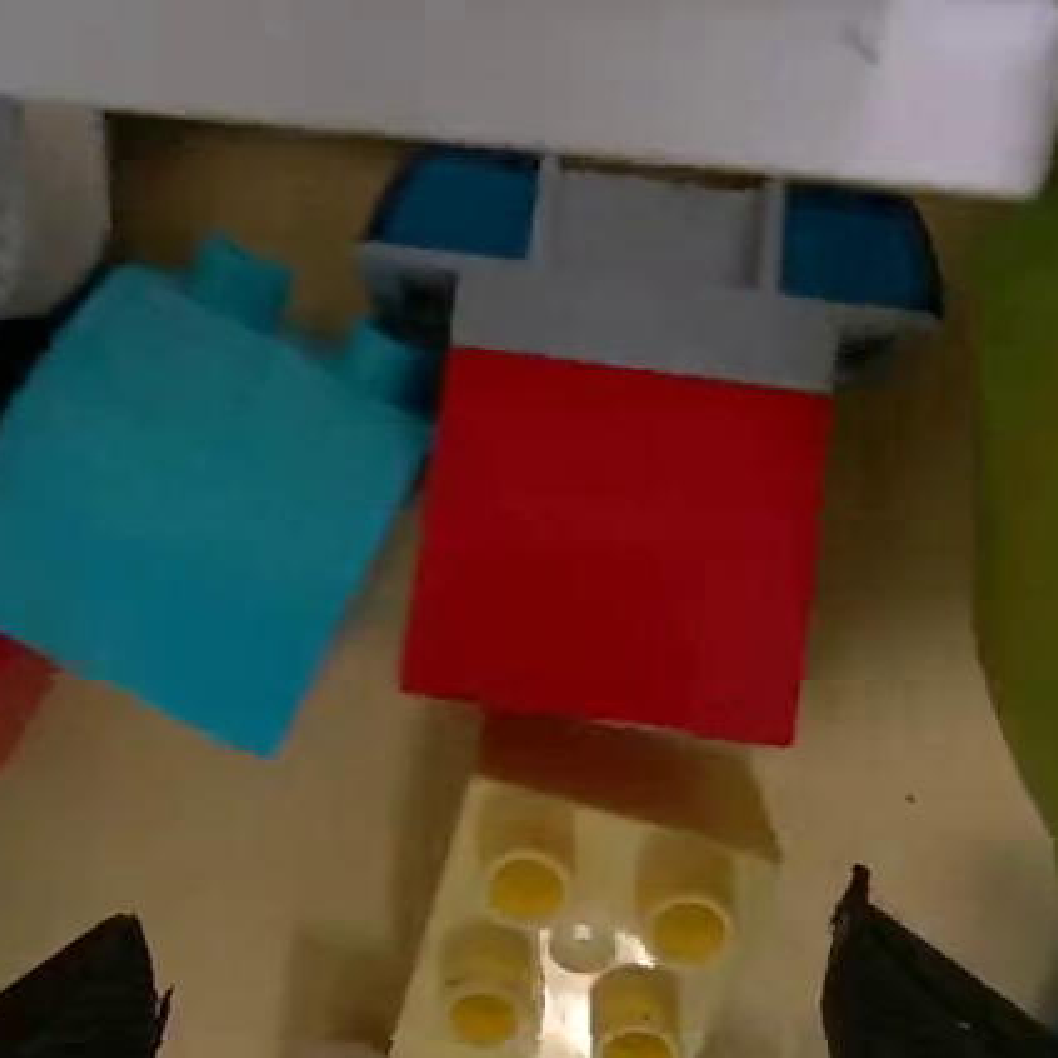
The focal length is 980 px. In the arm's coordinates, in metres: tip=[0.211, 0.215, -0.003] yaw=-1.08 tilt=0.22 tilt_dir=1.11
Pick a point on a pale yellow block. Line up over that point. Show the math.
Pale yellow block: at (589, 929)
Where the gripper would land: (498, 929)
Gap right in the picture ≈ 0.009 m
Gap up in the picture ≈ -0.002 m
Picture right, in the arm's axes = (cos(yaw), sin(yaw)) = (cos(-1.08), sin(-1.08)) = (0.471, -0.882)
Picture up, in the arm's axes = (-sin(yaw), cos(yaw)) = (0.882, 0.471)
Move = gap right * picture right + gap up * picture up = 0.009 * (0.471, -0.882) + (-0.002) * (0.882, 0.471) = (0.002, -0.009) m
Goal = tip + move = (0.211, 0.215) + (0.002, -0.009) = (0.213, 0.206) m
Distance to move = sqrt(0.002^2 + (-0.009)^2) = 0.009 m
Lined up to begin with (within 0.02 m)? 0.009 < 0.02, so yes
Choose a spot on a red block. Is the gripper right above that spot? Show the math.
Red block: at (616, 536)
Where the gripper would land: (498, 929)
Gap right in the picture ≈ 0.011 m
Gap up in the picture ≈ 0.043 m
Picture right, in the arm's axes = (cos(yaw), sin(yaw)) = (cos(-1.08), sin(-1.08)) = (0.471, -0.882)
Picture up, in the arm's axes = (-sin(yaw), cos(yaw)) = (0.882, 0.471)
Move = gap right * picture right + gap up * picture up = 0.011 * (0.471, -0.882) + 0.043 * (0.882, 0.471) = (0.043, 0.011) m
Goal = tip + move = (0.211, 0.215) + (0.043, 0.011) = (0.254, 0.226) m
Distance to move = sqrt(0.043^2 + 0.011^2) = 0.044 m
Lined up (within 0.02 m)? 0.044 >= 0.02, so no
